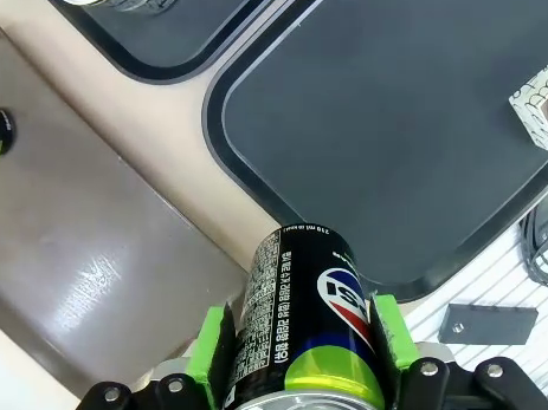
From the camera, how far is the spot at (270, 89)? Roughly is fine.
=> around 33 centimetres
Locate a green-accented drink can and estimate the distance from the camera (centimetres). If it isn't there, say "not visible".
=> (305, 336), 11 centimetres
